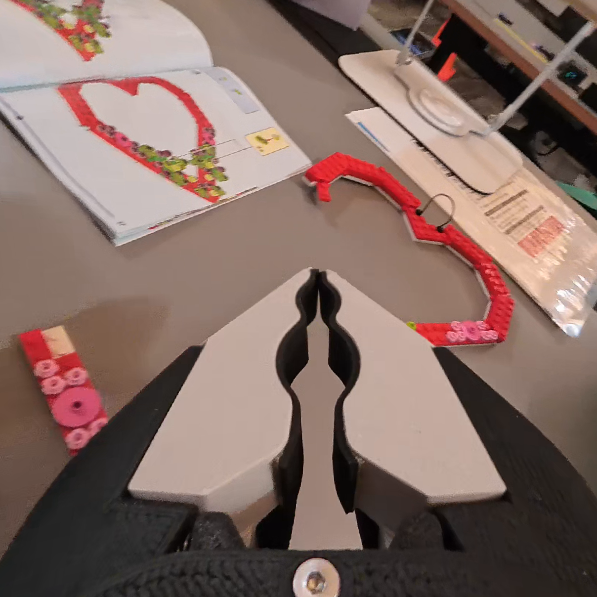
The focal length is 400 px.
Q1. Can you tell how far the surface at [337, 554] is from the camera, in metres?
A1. 0.052 metres

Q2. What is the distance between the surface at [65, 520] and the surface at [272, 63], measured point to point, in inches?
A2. 16.4 inches

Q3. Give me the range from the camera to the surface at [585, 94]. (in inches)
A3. 51.1 inches

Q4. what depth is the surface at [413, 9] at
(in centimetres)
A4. 349.6 centimetres

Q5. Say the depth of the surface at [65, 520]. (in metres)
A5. 0.062 metres

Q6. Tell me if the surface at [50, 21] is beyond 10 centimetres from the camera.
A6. yep

